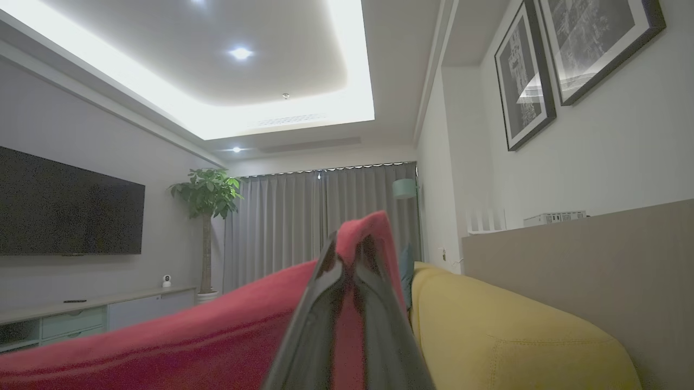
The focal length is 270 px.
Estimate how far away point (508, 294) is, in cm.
82.5
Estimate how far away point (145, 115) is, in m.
2.827
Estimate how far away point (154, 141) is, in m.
2.976
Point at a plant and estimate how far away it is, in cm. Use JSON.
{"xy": [206, 195], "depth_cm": 325.7}
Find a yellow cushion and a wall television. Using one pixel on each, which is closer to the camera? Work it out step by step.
Yellow cushion: at (503, 331), depth ≈ 53.8 cm
Wall television: at (64, 206), depth ≈ 200.8 cm
Compare the depths: 53.8 < 200.8
Closer: yellow cushion
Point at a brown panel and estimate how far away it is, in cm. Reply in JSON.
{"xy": [596, 271], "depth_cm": 58.6}
